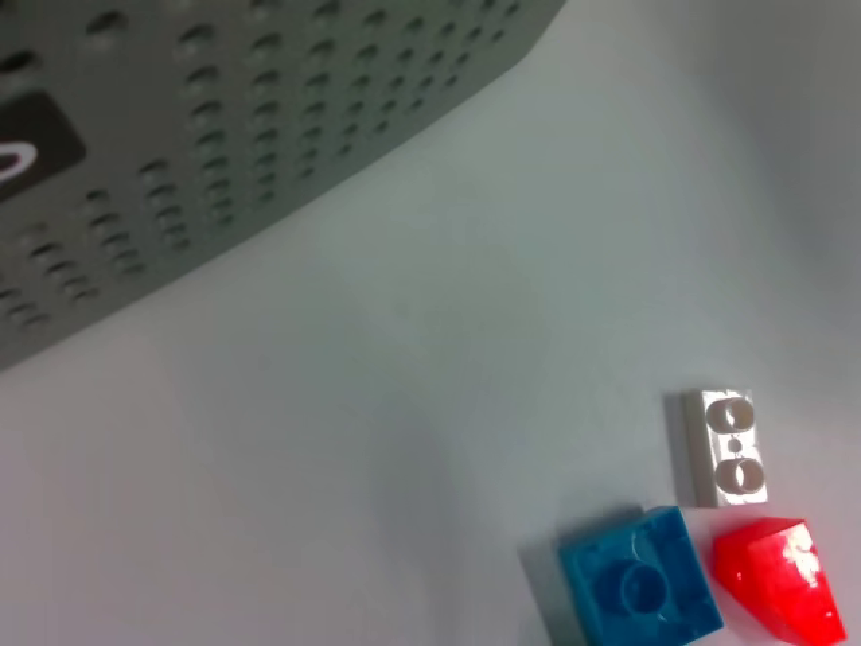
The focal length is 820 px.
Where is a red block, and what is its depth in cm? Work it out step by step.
Position in the image: (767, 561)
Endpoints: (740, 602), (824, 573)
Size in pixels = sqrt((824 - 740)^2 + (602 - 573)^2) = 89 px
Physical size ≈ 2.2 cm
Depth = focal length * physical size / size in pixels = 820 * 2.2 / 89 = 20.3 cm
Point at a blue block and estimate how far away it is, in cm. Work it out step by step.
Position in the image: (635, 578)
Endpoints: (578, 612), (700, 565)
Size in pixels = sqrt((700 - 578)^2 + (612 - 565)^2) = 131 px
Physical size ≈ 3.3 cm
Depth = focal length * physical size / size in pixels = 820 * 3.3 / 131 = 20.7 cm
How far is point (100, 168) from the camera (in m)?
0.115
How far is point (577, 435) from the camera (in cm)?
21.5
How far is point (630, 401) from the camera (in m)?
0.220
